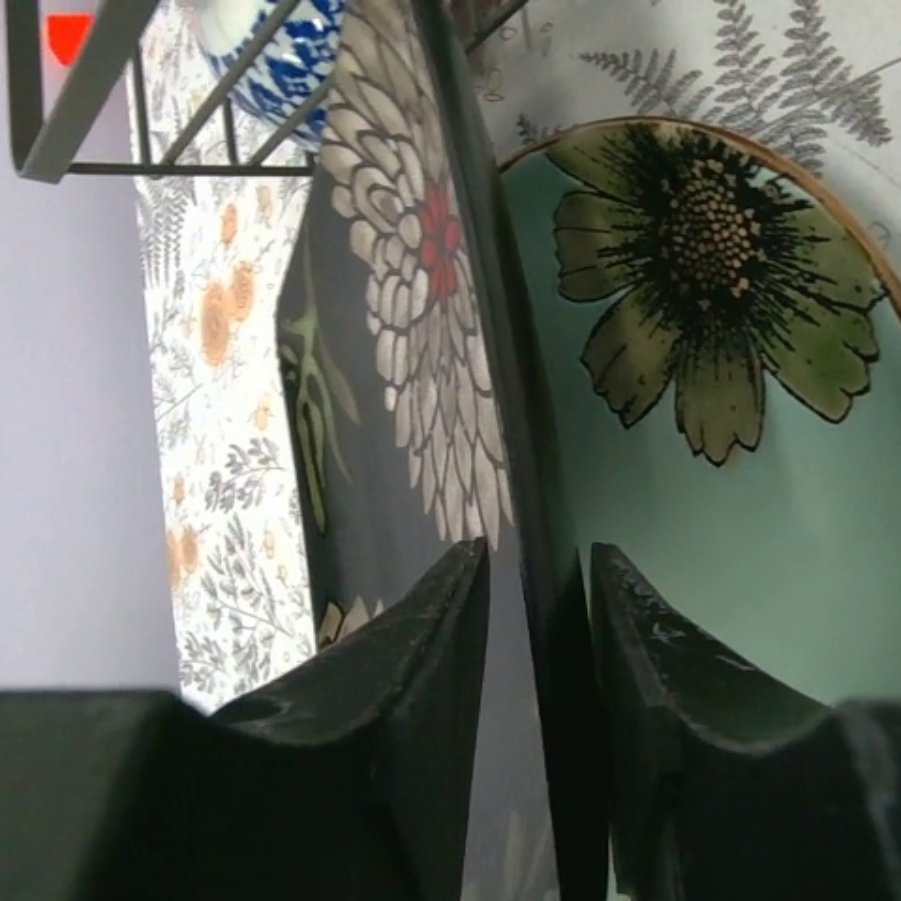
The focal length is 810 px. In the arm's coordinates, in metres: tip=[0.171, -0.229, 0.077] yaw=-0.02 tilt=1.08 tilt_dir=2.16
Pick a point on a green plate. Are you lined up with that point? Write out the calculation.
Green plate: at (757, 427)
Going straight down, the gripper lands at: (725, 527)
Offset right in the image ≈ 0.011 m
Offset up in the image ≈ 0.024 m
Image right, in the arm's axes = (cos(yaw), sin(yaw)) = (cos(-0.02), sin(-0.02)) = (1.000, -0.020)
Image up, in the arm's axes = (-sin(yaw), cos(yaw)) = (0.020, 1.000)
Move = offset right * image right + offset up * image up = 0.011 * (1.000, -0.020) + 0.024 * (0.020, 1.000) = (0.011, 0.024) m
Target = tip + move = (0.171, -0.229) + (0.011, 0.024) = (0.182, -0.205) m
Length of the move = sqrt(0.011^2 + 0.024^2) = 0.026 m
Lined up (within 0.02 m)? 0.026 >= 0.02, so no
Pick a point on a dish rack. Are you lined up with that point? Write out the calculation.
Dish rack: at (44, 136)
Going straight down, the gripper lands at: (725, 527)
Offset right in the image ≈ -0.140 m
Offset up in the image ≈ 0.100 m
Image right, in the arm's axes = (cos(yaw), sin(yaw)) = (cos(-0.02), sin(-0.02)) = (1.000, -0.020)
Image up, in the arm's axes = (-sin(yaw), cos(yaw)) = (0.020, 1.000)
Move = offset right * image right + offset up * image up = -0.140 * (1.000, -0.020) + 0.100 * (0.020, 1.000) = (-0.138, 0.103) m
Target = tip + move = (0.171, -0.229) + (-0.138, 0.103) = (0.033, -0.126) m
Length of the move = sqrt((-0.138)^2 + 0.103^2) = 0.172 m
Lined up (within 0.02 m)? 0.172 >= 0.02, so no
